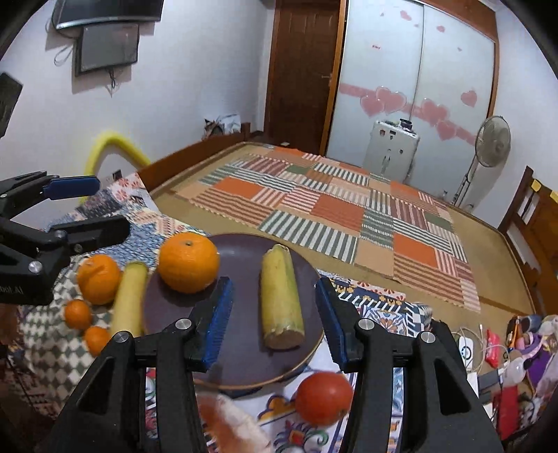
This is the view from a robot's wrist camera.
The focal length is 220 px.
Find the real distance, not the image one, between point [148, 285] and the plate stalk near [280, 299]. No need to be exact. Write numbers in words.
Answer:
fourteen centimetres
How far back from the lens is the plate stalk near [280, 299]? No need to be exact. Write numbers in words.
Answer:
nineteen centimetres
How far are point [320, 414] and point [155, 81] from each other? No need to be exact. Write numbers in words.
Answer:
one hundred sixty-nine centimetres
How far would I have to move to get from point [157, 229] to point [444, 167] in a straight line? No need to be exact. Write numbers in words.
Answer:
two hundred seventeen centimetres
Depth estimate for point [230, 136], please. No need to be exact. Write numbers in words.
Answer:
one hundred fourteen centimetres
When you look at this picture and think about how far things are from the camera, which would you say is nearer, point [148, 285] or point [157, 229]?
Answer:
point [148, 285]
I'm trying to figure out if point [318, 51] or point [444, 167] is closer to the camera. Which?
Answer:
point [444, 167]
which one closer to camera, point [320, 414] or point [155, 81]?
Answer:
point [320, 414]
